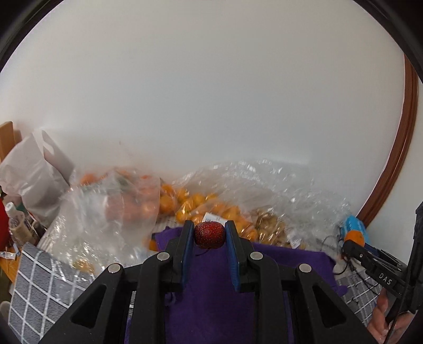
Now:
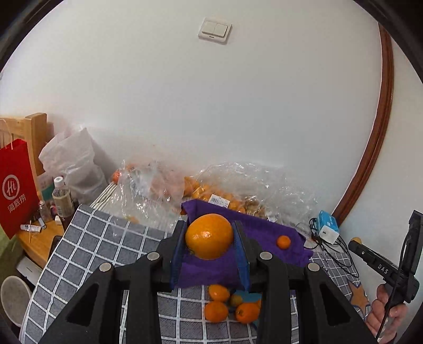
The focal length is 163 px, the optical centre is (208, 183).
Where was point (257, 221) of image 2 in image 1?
[276, 252]
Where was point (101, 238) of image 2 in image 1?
[48, 295]
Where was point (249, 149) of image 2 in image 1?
[260, 138]
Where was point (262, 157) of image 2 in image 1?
[280, 149]
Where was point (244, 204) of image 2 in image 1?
[256, 223]
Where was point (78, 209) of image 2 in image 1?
[24, 250]
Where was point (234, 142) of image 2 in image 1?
[237, 127]
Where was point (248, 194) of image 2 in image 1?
[262, 206]
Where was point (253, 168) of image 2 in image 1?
[270, 168]
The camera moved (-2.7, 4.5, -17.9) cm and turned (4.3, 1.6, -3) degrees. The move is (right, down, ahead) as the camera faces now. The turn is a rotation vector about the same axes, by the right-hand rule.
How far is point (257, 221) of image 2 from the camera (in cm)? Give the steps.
Same point in image 1: (276, 252)
Lens distortion: too large to triangulate
Depth ≈ 43.3 cm
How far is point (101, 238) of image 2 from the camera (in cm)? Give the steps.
Same point in image 1: (48, 295)
Lens distortion: too large to triangulate
Depth ≈ 25.5 cm
